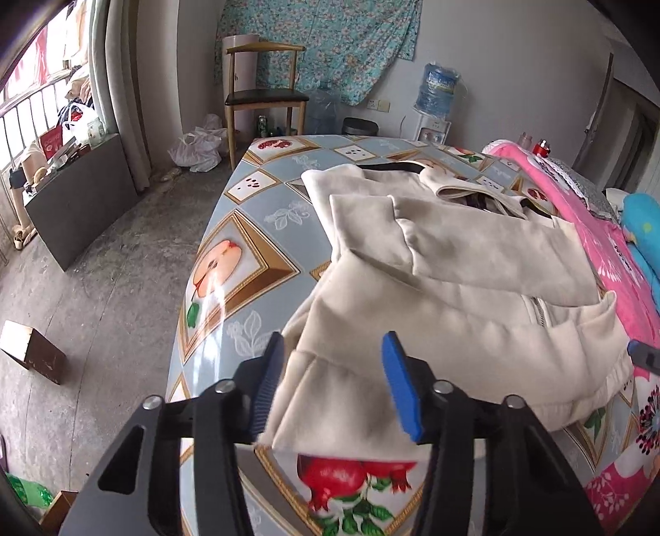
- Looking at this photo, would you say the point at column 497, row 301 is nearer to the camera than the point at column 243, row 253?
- yes
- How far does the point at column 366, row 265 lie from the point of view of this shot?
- 18.5 centimetres
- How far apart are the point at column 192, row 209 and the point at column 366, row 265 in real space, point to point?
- 105.5 centimetres
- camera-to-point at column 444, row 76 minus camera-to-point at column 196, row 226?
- 21.7 centimetres
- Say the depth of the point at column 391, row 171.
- 34.7 centimetres
